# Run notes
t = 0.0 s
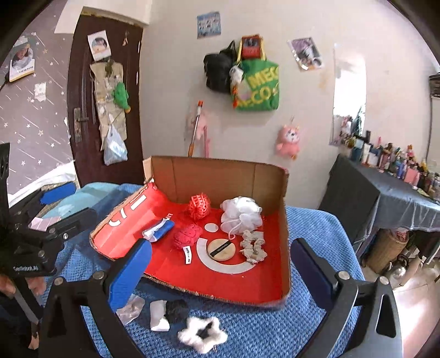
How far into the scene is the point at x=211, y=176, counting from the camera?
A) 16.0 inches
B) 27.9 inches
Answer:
A
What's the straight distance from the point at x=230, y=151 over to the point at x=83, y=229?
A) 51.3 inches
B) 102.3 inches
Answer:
A
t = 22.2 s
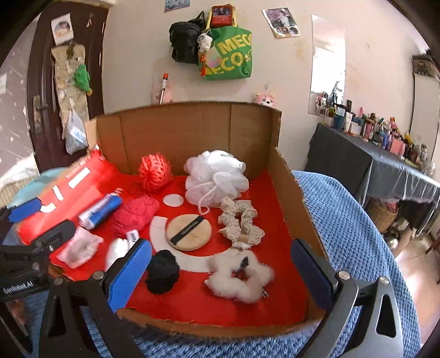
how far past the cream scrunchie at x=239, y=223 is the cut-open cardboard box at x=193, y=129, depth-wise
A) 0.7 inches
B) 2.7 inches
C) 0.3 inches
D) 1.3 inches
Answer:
B
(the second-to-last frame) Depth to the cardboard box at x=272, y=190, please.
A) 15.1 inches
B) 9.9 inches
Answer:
A
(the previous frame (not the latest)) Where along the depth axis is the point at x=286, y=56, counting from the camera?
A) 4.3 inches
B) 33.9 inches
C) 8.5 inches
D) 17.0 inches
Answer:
B
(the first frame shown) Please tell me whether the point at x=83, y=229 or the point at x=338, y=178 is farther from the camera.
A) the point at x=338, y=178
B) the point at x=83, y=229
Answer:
A
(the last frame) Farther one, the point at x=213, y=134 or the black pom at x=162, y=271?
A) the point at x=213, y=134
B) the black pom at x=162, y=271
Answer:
A
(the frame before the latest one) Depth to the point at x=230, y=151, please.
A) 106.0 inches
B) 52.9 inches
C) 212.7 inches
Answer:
B
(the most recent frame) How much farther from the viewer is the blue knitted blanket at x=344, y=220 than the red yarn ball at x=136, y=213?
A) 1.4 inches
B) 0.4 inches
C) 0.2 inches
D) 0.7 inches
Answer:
A
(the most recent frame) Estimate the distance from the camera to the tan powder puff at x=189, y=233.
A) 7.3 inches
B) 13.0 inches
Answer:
A
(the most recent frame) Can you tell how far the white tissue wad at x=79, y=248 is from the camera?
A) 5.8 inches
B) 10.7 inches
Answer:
A
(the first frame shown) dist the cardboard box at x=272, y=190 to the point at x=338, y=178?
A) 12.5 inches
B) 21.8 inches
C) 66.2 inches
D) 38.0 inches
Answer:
D
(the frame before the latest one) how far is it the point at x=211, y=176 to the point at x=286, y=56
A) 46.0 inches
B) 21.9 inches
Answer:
A
